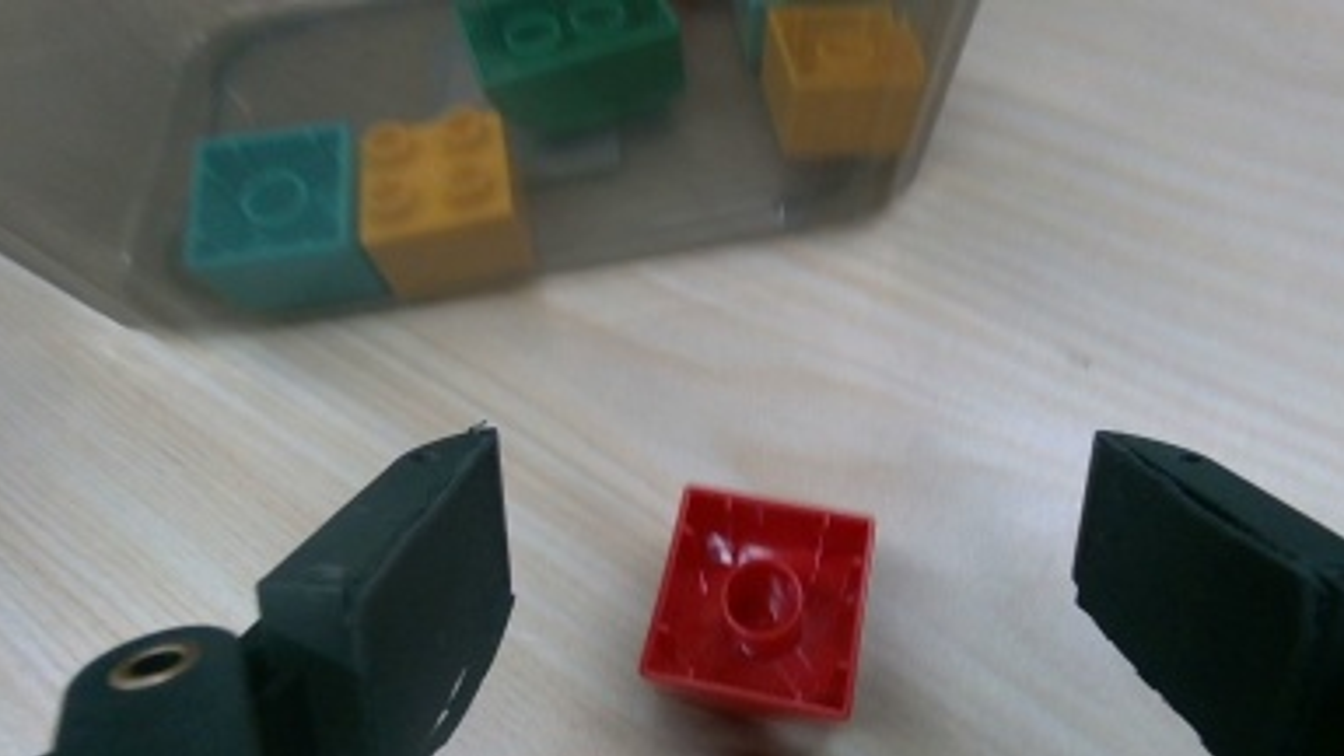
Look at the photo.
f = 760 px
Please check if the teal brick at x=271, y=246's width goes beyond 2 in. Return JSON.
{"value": false}

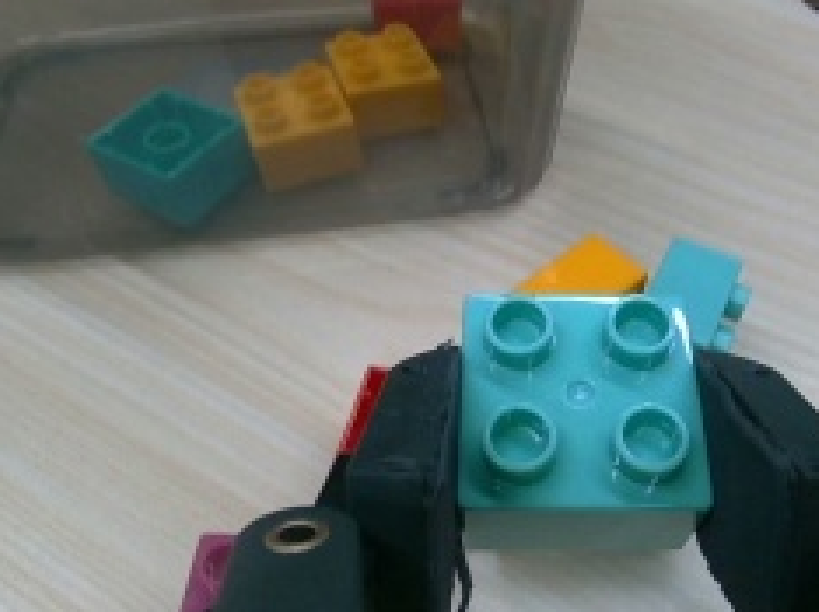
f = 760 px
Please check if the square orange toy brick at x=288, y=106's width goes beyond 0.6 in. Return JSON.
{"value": true}

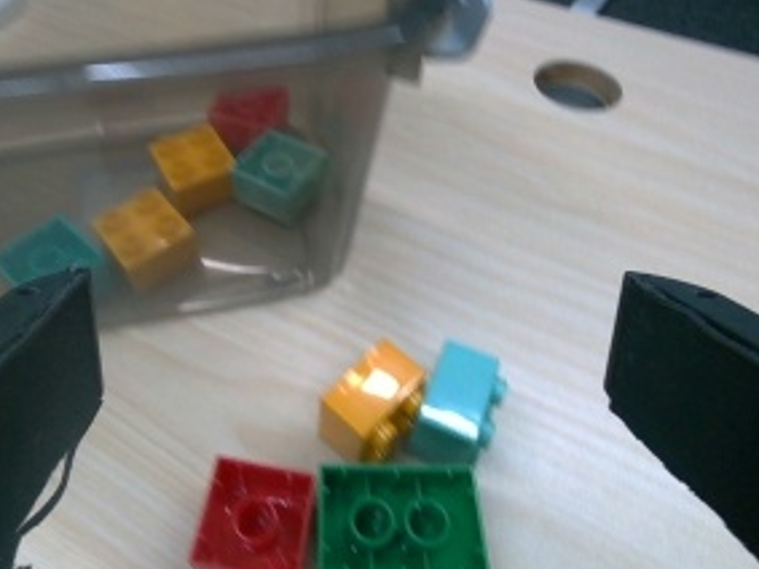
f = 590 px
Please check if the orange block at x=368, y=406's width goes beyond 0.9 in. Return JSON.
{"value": true}

